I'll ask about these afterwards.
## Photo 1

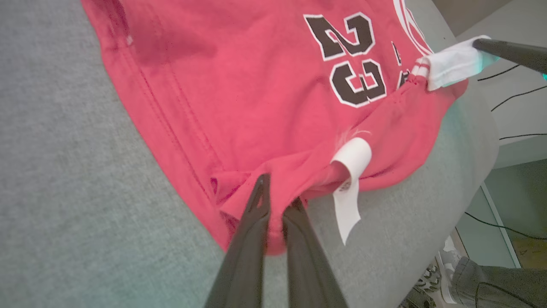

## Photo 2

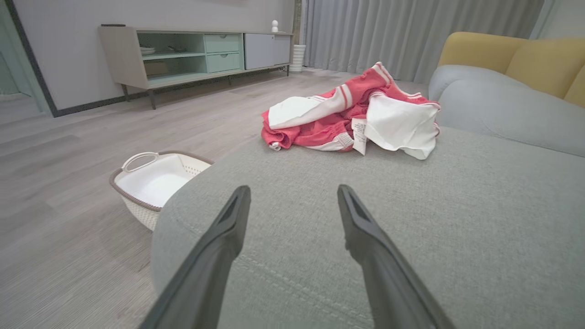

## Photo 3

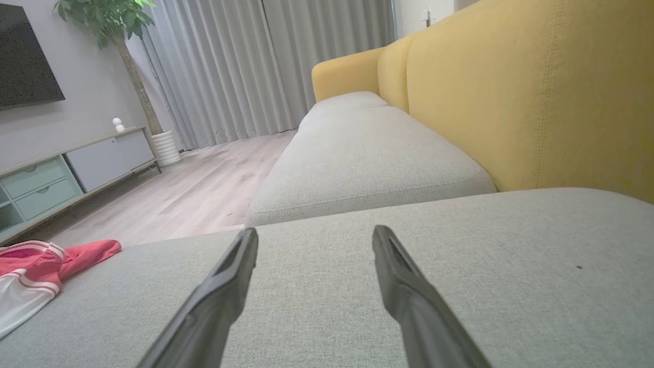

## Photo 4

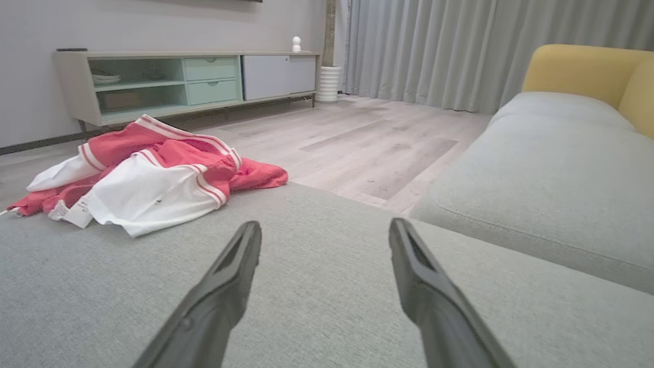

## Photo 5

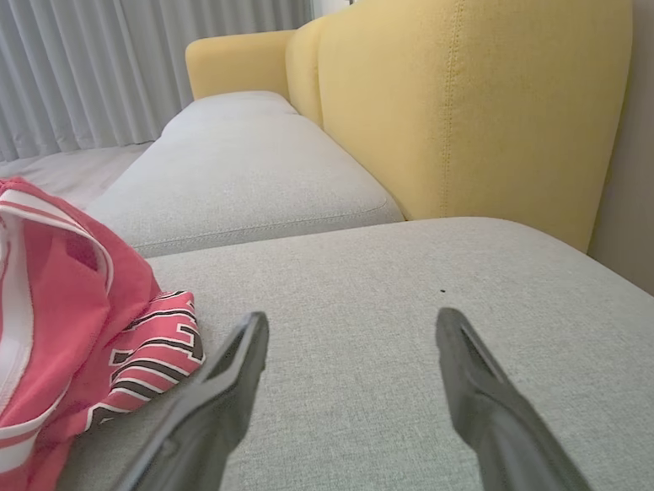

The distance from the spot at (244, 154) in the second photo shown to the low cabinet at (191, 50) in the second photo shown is 191.0 cm.
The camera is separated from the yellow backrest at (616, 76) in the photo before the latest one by 207.4 cm.
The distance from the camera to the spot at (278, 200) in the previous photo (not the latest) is 44.6 cm.
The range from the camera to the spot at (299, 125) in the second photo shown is 35.9 cm.
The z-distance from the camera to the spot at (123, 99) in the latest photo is 343.7 cm.
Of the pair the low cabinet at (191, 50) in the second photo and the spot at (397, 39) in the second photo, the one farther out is the spot at (397, 39) in the second photo.
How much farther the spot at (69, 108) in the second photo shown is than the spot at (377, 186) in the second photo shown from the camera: 114.5 cm.
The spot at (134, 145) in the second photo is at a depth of 112.0 cm.
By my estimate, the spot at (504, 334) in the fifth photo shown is 28.2 cm from the camera.
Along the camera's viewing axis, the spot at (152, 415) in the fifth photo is 23.5 cm out.
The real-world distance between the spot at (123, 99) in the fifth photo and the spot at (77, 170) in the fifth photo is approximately 90.2 cm.
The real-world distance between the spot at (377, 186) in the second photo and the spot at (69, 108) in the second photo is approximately 199.9 cm.
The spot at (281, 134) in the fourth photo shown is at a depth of 221.3 cm.
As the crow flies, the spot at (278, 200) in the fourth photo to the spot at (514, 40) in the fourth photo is 350.8 cm.
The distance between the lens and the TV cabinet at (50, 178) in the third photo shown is 179.8 cm.
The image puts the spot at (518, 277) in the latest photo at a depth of 35.5 cm.
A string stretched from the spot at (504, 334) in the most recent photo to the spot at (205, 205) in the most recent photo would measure 52.6 cm.
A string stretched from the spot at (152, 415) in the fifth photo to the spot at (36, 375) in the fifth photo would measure 6.3 cm.
